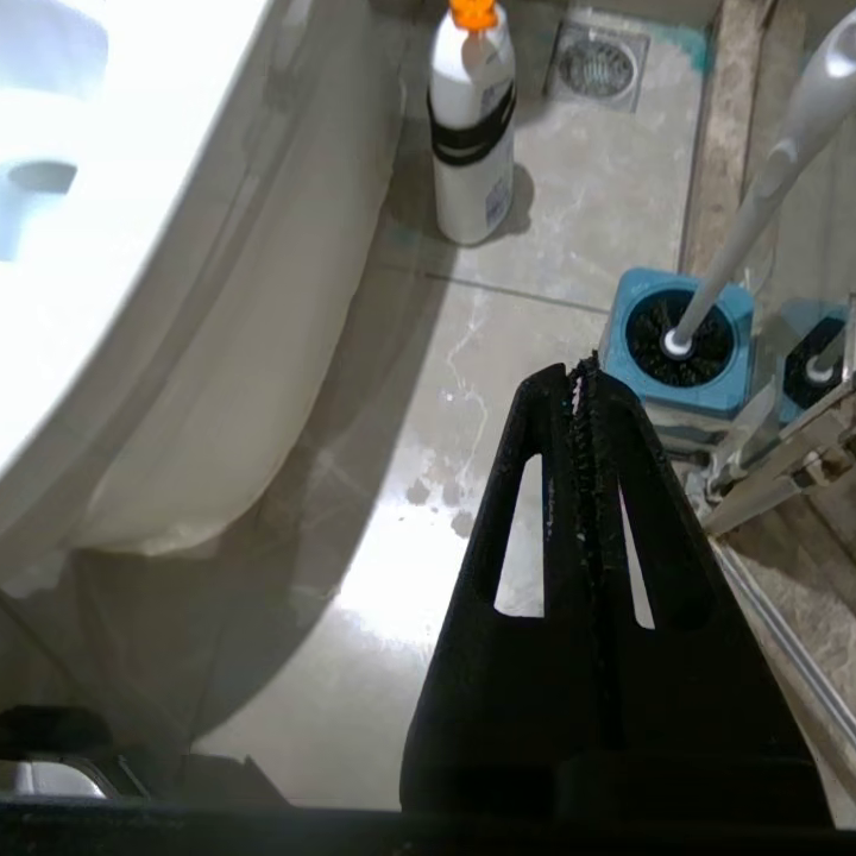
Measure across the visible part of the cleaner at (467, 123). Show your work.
Physical span: about 6.9 cm
Opposite edges: (429, 123), (513, 123)
Span in pixels = 513 - 429 = 84 px
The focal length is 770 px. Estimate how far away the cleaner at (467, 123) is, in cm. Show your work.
Distance from the camera = focal length * physical span / span in pixels = 770 * 6.9 / 84 = 63.2 cm
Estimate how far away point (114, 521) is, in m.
0.549
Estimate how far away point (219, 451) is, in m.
0.574
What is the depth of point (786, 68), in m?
0.763
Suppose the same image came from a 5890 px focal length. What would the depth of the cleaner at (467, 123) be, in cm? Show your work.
Distance from the camera = focal length * physical span / span in pixels = 5890 * 6.9 / 84 = 483.8 cm
